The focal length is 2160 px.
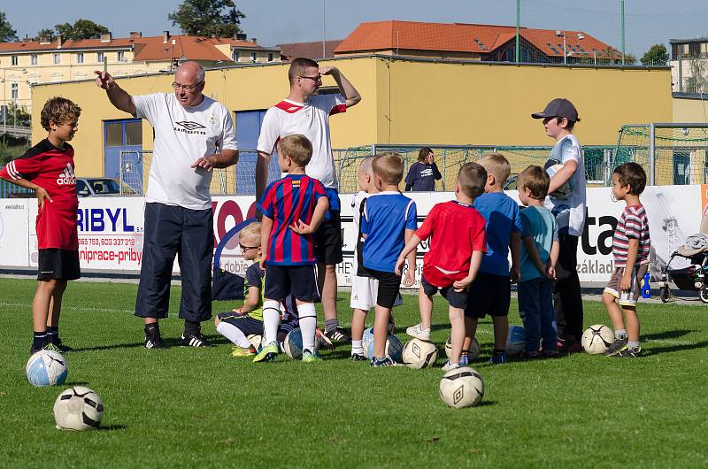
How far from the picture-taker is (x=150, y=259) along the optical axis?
1876 centimetres

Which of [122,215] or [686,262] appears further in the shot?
[122,215]

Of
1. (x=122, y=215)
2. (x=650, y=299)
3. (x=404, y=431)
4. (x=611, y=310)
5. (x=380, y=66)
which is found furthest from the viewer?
(x=380, y=66)

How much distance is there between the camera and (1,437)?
443 inches

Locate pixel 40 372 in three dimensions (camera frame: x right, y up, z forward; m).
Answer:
(-2.09, -0.92, 14.36)

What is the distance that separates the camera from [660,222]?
29682 millimetres

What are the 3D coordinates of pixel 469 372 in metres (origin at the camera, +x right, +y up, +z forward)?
(0.68, -0.81, 12.72)

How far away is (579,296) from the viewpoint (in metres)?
18.0

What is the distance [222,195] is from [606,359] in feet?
69.2

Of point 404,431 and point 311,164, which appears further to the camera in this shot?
point 311,164

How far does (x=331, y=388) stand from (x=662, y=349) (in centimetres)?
495

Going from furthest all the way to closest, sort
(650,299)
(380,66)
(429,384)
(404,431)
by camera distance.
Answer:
(380,66) → (650,299) → (429,384) → (404,431)

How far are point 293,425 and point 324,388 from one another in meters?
2.37

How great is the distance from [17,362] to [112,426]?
5.49m

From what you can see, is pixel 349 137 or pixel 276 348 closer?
pixel 276 348

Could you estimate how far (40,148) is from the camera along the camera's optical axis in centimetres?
1799

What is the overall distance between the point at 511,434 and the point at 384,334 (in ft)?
16.4

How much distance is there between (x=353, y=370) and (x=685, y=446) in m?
5.58

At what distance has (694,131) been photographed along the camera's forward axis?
47213 millimetres

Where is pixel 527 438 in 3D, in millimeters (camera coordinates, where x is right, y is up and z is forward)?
(865, -1020, 10773)

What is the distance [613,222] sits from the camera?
2999 cm

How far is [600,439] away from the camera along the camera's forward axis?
10682 mm

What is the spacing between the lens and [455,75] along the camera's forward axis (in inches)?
3109
